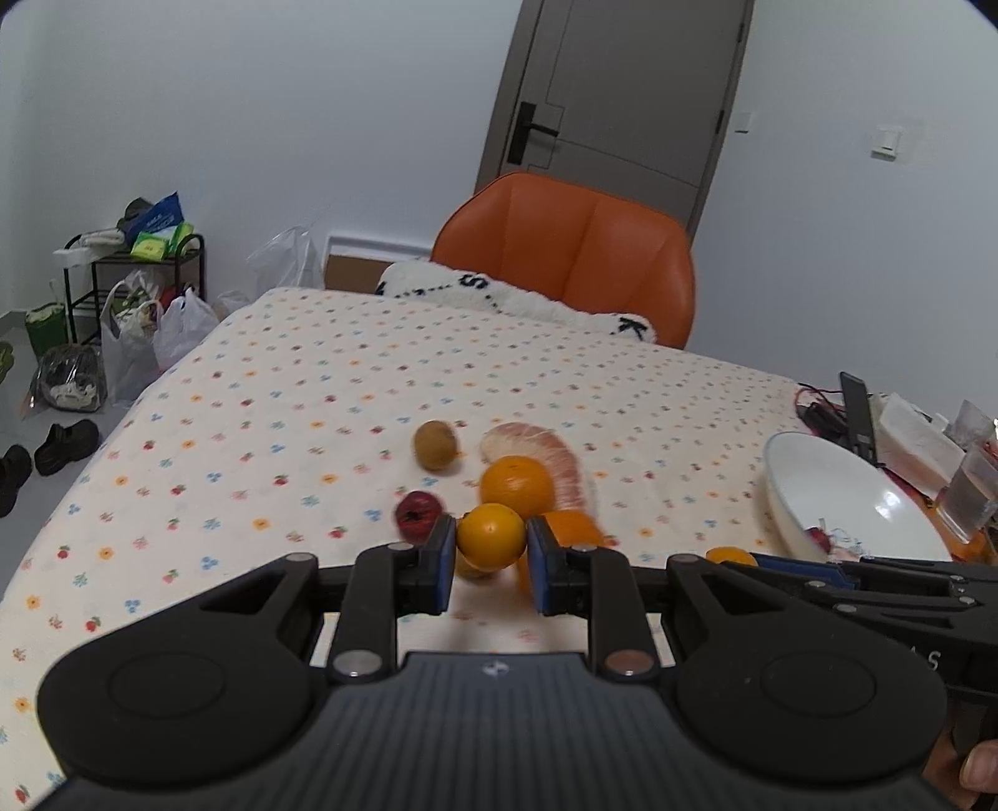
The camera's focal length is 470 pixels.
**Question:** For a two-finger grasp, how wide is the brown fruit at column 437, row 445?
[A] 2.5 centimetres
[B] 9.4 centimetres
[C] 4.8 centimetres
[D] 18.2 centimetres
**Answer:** [A] 2.5 centimetres

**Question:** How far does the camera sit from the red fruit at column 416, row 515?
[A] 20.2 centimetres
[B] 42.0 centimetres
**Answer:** [A] 20.2 centimetres

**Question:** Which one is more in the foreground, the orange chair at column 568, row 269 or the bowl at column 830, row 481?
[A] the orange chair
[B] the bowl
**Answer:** [B] the bowl

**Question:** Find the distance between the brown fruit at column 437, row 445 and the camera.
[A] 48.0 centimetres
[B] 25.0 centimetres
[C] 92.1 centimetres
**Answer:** [B] 25.0 centimetres

